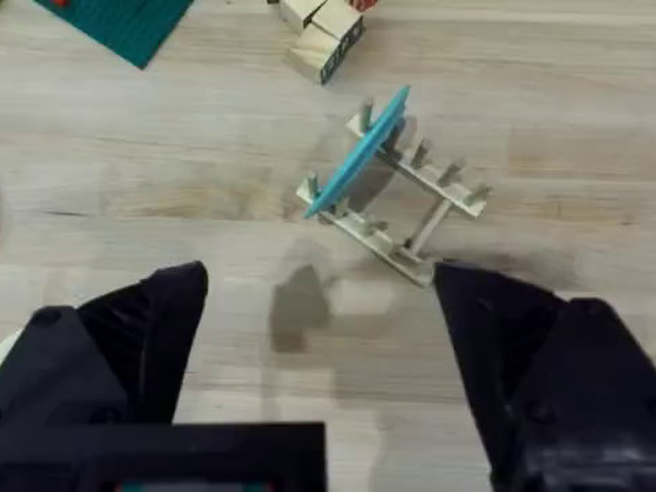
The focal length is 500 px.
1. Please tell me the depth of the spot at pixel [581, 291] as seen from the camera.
39.9 cm
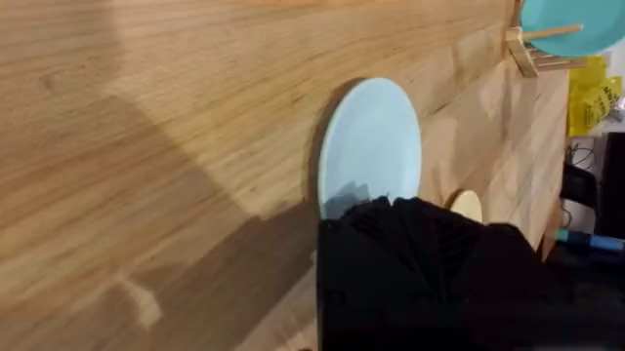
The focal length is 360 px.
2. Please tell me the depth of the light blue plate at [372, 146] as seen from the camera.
22.0 cm
